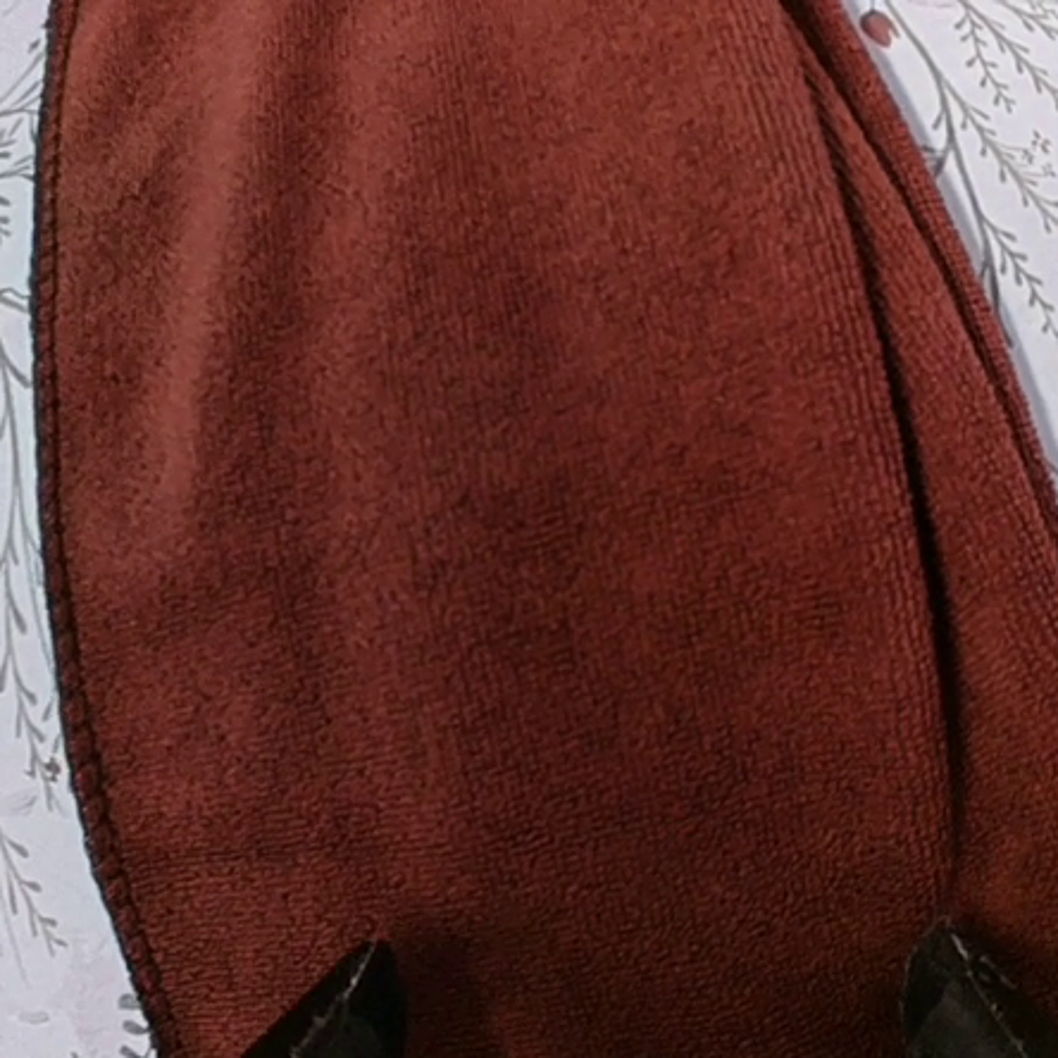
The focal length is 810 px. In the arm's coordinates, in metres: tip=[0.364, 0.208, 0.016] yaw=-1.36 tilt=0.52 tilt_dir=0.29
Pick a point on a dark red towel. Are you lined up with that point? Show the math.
Dark red towel: at (570, 608)
Going straight down, the gripper lands at: (656, 981)
Gap right in the image ≈ -0.009 m
Gap up in the image ≈ 0.047 m
Image right, in the arm's axes = (cos(yaw), sin(yaw)) = (cos(-1.36), sin(-1.36)) = (0.209, -0.978)
Image up, in the arm's axes = (-sin(yaw), cos(yaw)) = (0.978, 0.209)
Move = gap right · image right + gap up · image up = -0.009 · (0.209, -0.978) + 0.047 · (0.978, 0.209) = (0.044, 0.019) m
Goal = tip + move = (0.364, 0.208) + (0.044, 0.019) = (0.408, 0.227) m
Distance to move = √(0.044² + 0.019²) = 0.048 m
Lined up (within 0.02 m)? 0.048 ≥ 0.02, so no
